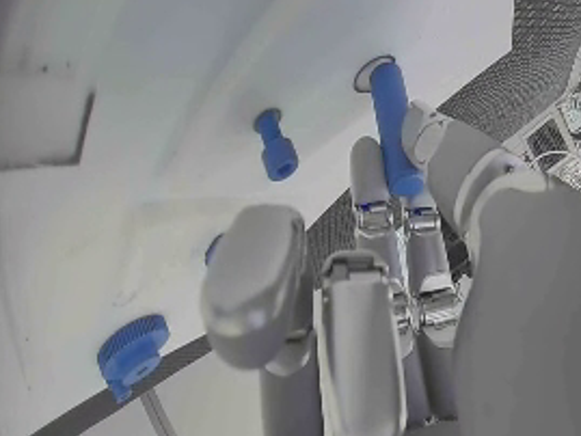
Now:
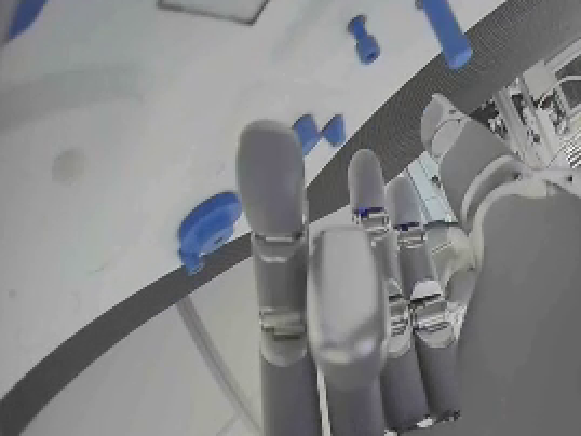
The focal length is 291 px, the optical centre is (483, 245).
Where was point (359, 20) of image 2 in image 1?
[272, 115]
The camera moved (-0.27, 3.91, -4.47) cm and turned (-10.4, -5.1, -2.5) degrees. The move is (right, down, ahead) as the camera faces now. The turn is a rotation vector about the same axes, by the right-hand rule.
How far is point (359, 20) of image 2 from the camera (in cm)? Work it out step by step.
Same point in image 1: (272, 115)
Lens distortion: too large to triangulate
Depth ≈ 12.8 cm
